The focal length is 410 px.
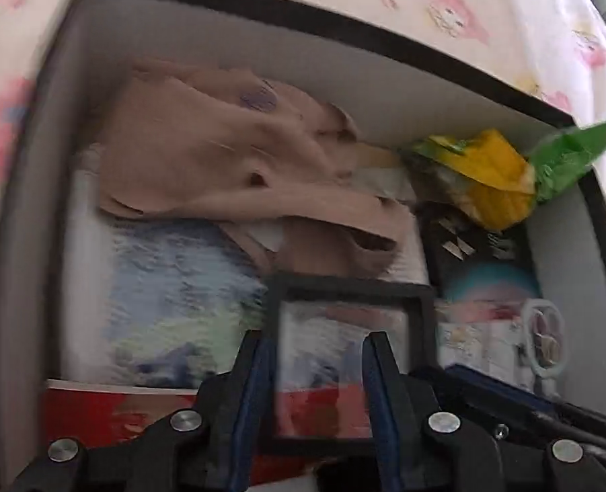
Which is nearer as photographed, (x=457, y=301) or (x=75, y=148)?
(x=75, y=148)

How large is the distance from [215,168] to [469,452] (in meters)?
0.13

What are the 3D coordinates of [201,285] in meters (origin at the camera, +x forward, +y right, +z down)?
(0.158, -0.040, 0.016)

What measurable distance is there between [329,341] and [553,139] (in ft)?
0.53

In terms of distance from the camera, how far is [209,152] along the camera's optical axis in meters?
0.15

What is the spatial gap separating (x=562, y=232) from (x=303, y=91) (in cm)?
19.2

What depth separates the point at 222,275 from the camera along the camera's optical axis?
16.3 centimetres

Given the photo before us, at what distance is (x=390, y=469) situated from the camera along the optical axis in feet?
0.23

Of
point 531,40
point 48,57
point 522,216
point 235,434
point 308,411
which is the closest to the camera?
point 235,434

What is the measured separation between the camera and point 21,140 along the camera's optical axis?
88 mm

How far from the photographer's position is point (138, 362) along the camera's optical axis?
0.455ft

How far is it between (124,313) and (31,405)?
0.05m

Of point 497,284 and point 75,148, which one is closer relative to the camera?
point 75,148

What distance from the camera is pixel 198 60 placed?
163mm

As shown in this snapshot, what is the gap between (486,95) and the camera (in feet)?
0.65

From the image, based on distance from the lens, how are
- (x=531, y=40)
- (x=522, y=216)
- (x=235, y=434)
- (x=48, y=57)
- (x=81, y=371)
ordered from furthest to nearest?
(x=531, y=40) > (x=522, y=216) > (x=81, y=371) > (x=48, y=57) > (x=235, y=434)

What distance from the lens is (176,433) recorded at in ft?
0.24

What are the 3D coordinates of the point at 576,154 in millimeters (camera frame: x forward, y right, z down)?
(194, 155, -51)

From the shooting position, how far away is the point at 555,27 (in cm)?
40.3

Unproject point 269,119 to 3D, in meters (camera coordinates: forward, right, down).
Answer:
(0.159, -0.013, -0.050)

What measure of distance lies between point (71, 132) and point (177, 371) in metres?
0.10

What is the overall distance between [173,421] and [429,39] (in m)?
0.37

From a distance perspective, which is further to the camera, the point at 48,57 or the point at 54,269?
the point at 54,269
